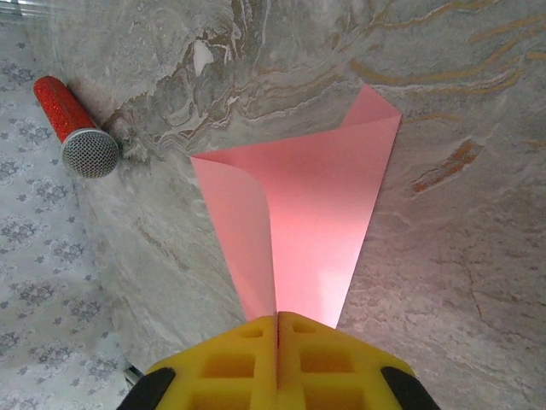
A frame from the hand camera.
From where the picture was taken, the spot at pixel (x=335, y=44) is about 12.2 centimeters away.
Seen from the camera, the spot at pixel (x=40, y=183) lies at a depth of 61.2 centimeters.
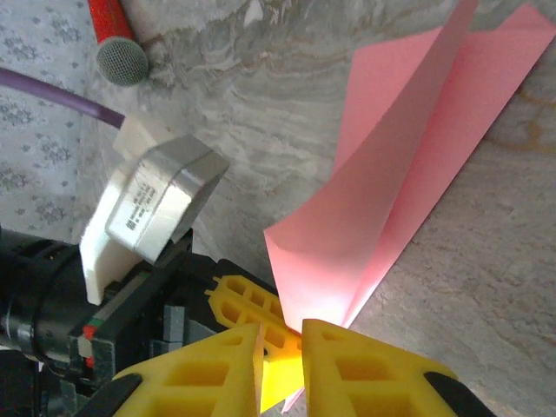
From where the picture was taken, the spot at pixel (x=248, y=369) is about 6.6 centimeters away.
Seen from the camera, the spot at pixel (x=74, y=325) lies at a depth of 14.8 centimeters.
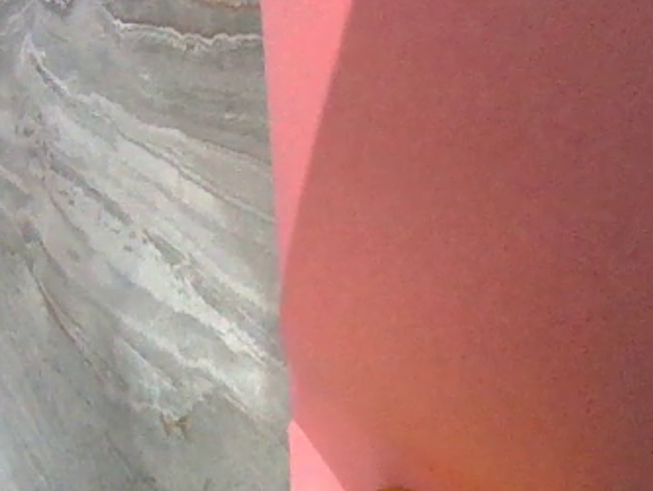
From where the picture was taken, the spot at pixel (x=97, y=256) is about 16.3 centimeters away.
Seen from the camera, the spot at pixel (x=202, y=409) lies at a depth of 13.5 centimeters.
